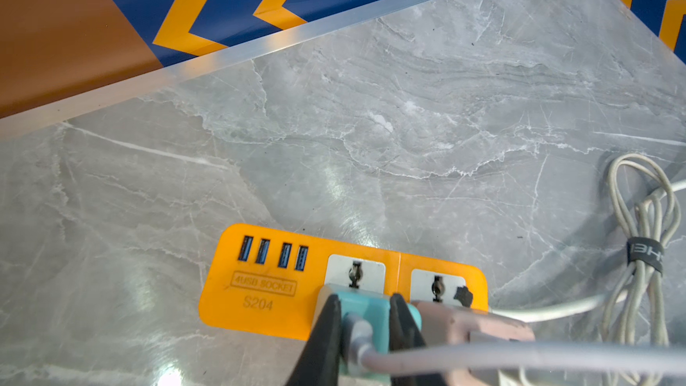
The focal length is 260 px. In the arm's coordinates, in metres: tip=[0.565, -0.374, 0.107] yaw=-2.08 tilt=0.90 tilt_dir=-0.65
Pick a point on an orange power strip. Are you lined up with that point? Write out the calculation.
Orange power strip: at (260, 285)
Going straight down, the gripper lands at: (365, 306)
Offset right in the image ~ -0.050 m
Offset up in the image ~ 0.007 m
Image right, in the arm's axes = (cos(yaw), sin(yaw)) = (cos(-2.08), sin(-2.08)) = (-0.487, -0.873)
Image up, in the arm's axes = (-sin(yaw), cos(yaw)) = (0.873, -0.487)
Move = offset right * image right + offset up * image up = -0.050 * (-0.487, -0.873) + 0.007 * (0.873, -0.487) = (0.030, 0.040) m
Goal = tip + move = (0.565, -0.374) + (0.030, 0.040) = (0.595, -0.334) m
Length of the move = sqrt(0.030**2 + 0.040**2) = 0.050 m
Lined up (within 0.02 m)? 0.050 >= 0.02, so no
